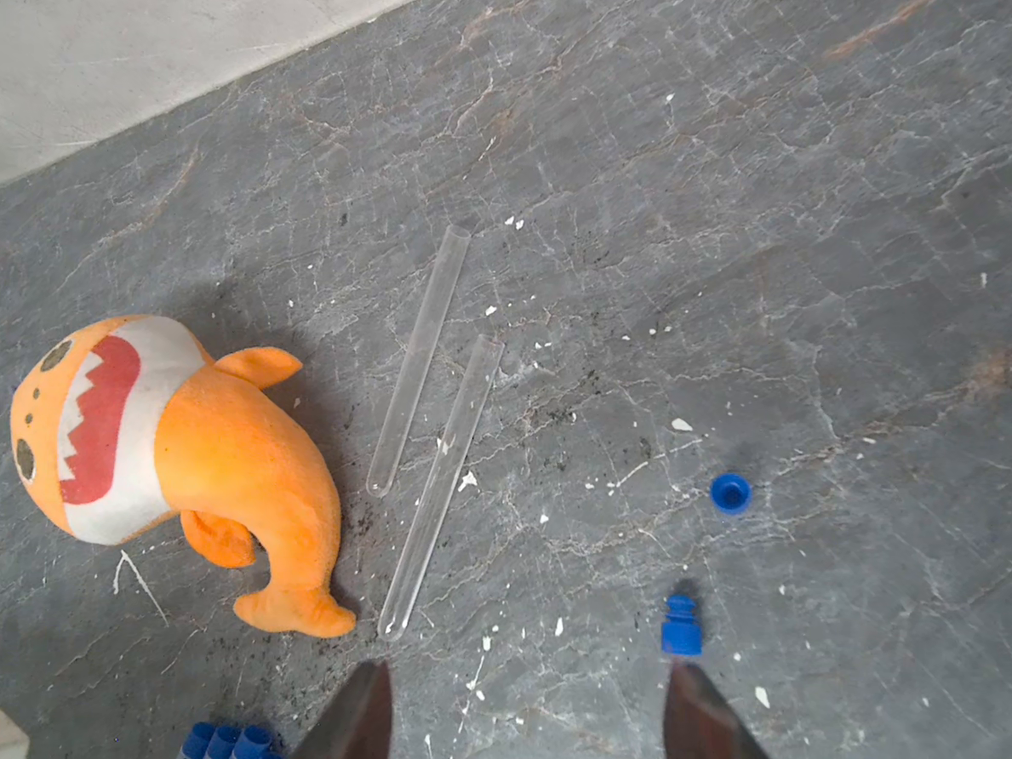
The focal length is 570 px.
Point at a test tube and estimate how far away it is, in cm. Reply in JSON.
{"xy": [452, 252], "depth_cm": 34.6}
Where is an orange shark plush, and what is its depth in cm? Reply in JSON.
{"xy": [151, 433], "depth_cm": 28.8}
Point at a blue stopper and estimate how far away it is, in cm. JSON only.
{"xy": [729, 490], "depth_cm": 23.7}
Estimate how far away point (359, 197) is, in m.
0.39
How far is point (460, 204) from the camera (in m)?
0.36
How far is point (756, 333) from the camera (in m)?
0.26
